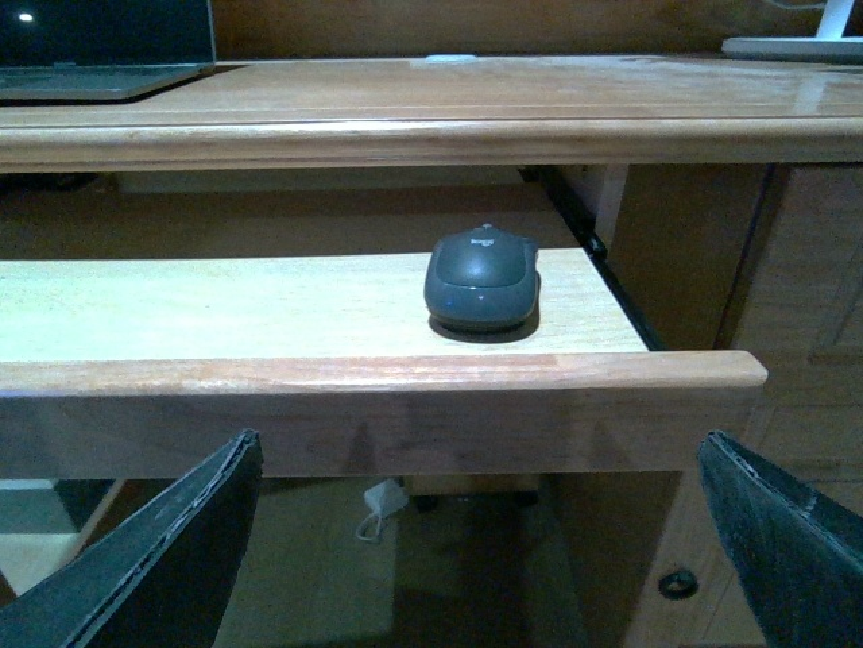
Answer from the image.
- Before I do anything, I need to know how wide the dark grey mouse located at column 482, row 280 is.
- The dark grey mouse located at column 482, row 280: about 57 mm.
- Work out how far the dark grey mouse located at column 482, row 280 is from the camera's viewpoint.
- Somewhere near 253 mm.
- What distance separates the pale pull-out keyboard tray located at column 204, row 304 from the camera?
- Depth: 301 mm.
